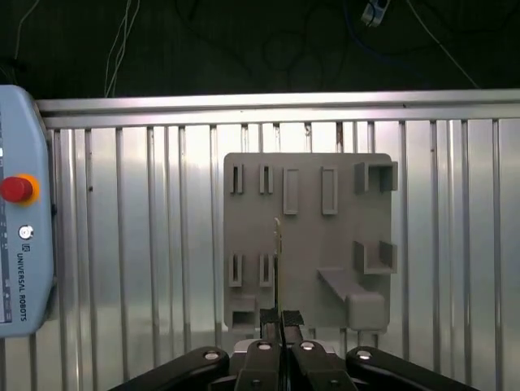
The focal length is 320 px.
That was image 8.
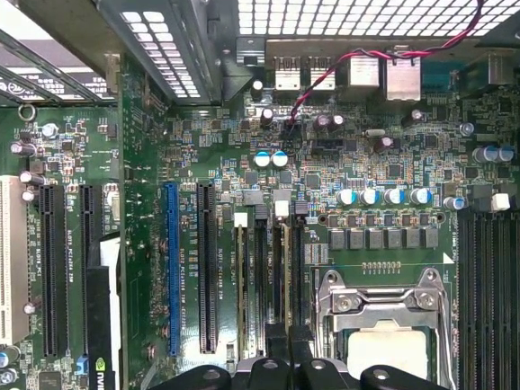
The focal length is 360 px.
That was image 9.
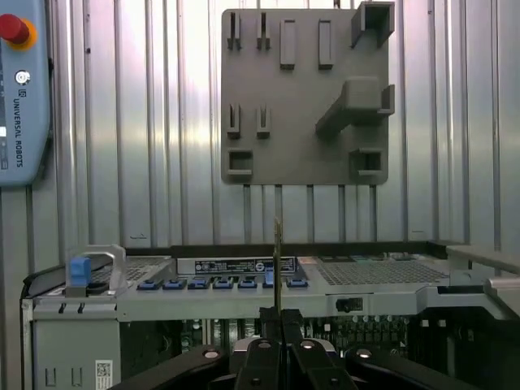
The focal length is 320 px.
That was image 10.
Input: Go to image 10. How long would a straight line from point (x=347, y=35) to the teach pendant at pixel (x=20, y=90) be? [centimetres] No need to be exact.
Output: roughly 40 centimeters
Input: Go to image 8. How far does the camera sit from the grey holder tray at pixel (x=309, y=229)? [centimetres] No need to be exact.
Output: 40 centimeters.
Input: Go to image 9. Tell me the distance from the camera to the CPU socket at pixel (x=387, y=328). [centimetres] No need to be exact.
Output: The depth is 19 centimeters.
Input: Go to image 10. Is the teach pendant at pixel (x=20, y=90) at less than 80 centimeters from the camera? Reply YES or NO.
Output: YES.
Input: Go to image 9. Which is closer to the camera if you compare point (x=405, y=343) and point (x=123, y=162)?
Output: Point (x=123, y=162) is in front.
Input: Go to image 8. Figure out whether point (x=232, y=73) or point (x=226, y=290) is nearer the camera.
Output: Should be point (x=226, y=290).
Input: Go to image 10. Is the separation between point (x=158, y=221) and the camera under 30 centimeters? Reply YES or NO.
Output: NO.
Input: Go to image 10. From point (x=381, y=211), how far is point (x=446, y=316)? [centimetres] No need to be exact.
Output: Looks like 14 centimeters.
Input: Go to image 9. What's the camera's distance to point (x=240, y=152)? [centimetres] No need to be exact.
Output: The camera is 20 centimeters from point (x=240, y=152).
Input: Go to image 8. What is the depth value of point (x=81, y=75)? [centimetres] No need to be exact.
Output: Around 124 centimeters.
